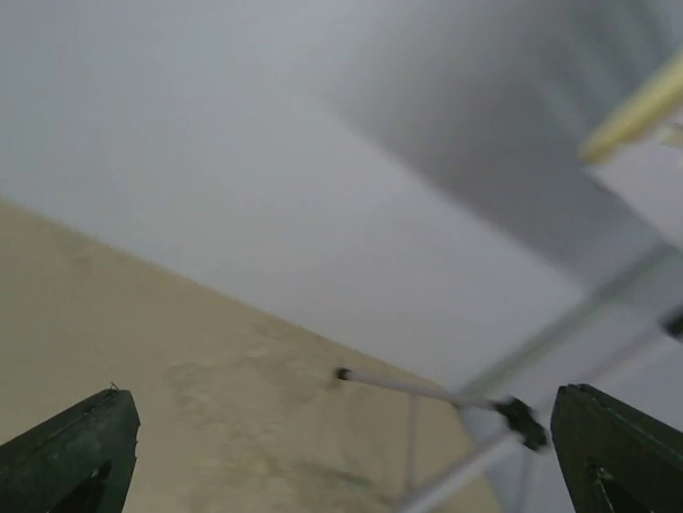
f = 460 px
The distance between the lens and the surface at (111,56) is 45 centimetres.
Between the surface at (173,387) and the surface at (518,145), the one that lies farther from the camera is the surface at (518,145).
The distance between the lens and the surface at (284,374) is 67 centimetres.
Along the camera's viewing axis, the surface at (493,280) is 82 centimetres out.
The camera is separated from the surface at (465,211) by 70 centimetres.
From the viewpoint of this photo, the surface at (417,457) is 76 centimetres away.
